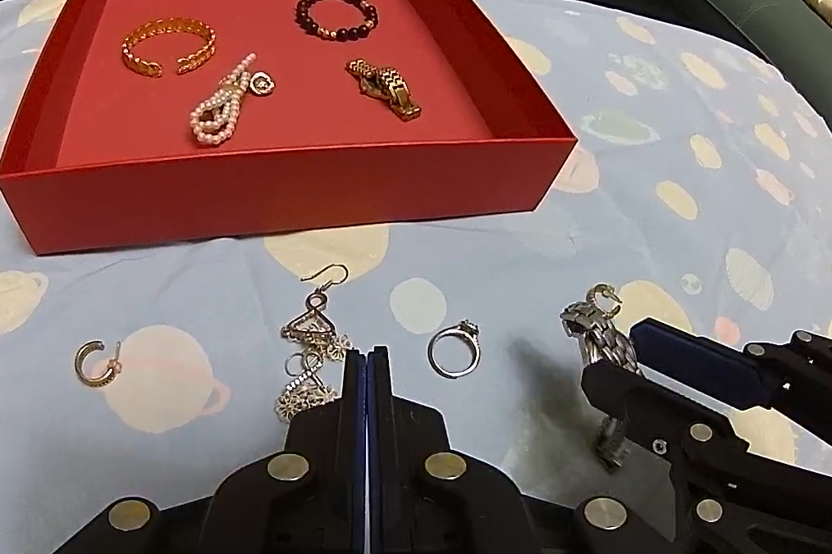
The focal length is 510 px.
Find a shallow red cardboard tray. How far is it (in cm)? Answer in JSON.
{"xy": [279, 199], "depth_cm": 19.7}
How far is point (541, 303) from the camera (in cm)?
21.8
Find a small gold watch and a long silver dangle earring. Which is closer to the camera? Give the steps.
Small gold watch: at (386, 88), depth ≈ 27.8 cm
Long silver dangle earring: at (312, 347), depth ≈ 18.8 cm
Depths: 18.8 < 27.8
Answer: long silver dangle earring
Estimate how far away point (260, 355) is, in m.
0.18
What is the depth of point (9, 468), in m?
0.14
